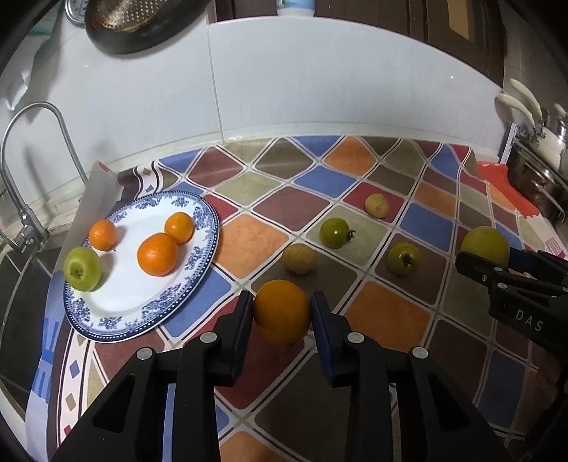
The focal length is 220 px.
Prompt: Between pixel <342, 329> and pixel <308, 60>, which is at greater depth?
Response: pixel <308, 60>

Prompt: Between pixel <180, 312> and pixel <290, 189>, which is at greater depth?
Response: pixel <290, 189>

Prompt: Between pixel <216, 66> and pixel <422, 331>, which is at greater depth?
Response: pixel <216, 66>

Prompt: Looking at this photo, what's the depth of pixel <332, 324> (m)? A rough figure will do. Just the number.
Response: 0.08

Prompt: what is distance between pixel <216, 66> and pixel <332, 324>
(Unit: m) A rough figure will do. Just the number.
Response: 0.34

